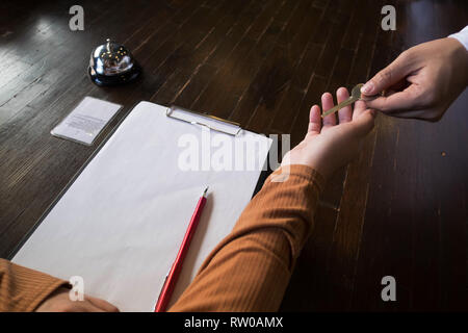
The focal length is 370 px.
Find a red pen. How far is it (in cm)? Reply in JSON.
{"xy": [180, 257], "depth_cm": 34.7}
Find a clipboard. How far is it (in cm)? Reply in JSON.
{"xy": [141, 208], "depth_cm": 38.4}
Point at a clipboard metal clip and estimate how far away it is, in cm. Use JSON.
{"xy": [208, 118], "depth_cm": 47.6}
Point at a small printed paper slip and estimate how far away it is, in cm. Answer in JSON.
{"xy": [86, 121], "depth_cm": 48.2}
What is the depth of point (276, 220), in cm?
33.1
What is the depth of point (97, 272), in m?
0.340
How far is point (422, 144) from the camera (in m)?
0.519
